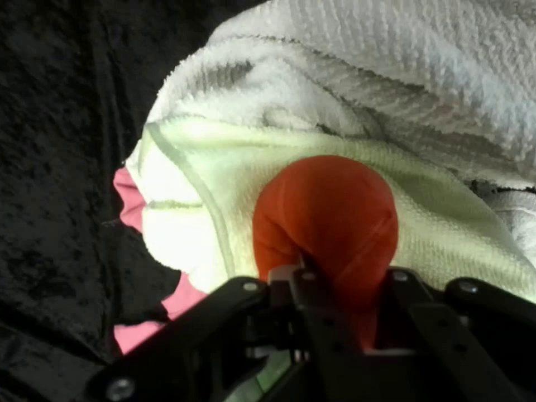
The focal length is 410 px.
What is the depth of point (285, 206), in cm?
14.6
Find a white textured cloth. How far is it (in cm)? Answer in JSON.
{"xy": [469, 80], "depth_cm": 14.4}
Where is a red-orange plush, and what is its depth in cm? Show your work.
Pixel: (325, 210)
Edge pixels: (253, 228), (390, 261)
Apparent size = √((390 − 253)² + (261 − 228)²) = 141 px
Real size ≈ 5.2 cm
Distance from the camera = focal length × real size / apparent size = 410 × 5.2 / 141 = 15.1 cm
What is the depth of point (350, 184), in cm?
14.1
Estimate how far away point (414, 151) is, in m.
0.180
